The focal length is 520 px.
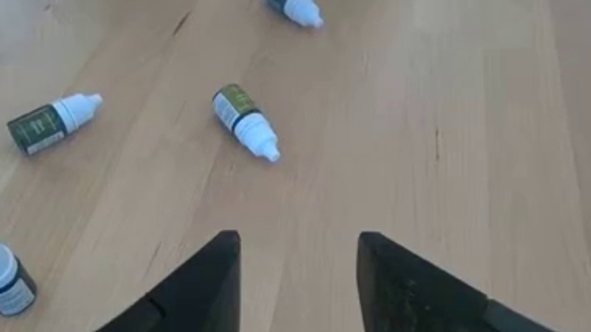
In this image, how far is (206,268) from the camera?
0.084 m

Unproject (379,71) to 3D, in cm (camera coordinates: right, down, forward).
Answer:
(4.9, -5.7, 31.6)

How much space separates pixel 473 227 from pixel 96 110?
20.3cm

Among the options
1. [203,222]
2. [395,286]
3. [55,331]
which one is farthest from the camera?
[203,222]

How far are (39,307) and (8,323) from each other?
0.043ft

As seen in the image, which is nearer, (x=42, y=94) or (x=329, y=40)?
(x=42, y=94)

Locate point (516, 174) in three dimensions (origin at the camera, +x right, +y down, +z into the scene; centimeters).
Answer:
(11.4, 0.5, 27.9)

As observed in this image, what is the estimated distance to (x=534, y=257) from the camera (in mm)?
249

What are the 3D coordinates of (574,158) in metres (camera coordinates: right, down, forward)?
(0.149, -0.004, 0.290)

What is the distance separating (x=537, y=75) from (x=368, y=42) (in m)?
0.104

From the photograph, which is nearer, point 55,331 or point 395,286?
point 395,286

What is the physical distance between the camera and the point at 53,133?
247 mm

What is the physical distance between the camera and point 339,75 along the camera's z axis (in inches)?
12.19

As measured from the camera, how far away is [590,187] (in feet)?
0.916

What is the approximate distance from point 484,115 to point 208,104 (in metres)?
0.156

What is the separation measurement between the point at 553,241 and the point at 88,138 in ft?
0.774

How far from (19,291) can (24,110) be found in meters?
0.114

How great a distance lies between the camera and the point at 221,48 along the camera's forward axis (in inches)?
12.34

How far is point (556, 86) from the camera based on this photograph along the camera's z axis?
1.062 ft

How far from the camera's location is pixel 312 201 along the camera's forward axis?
0.253 meters

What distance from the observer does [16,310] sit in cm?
19.8

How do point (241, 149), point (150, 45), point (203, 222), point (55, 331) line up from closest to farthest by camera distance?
point (55, 331)
point (203, 222)
point (241, 149)
point (150, 45)

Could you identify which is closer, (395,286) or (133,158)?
(395,286)
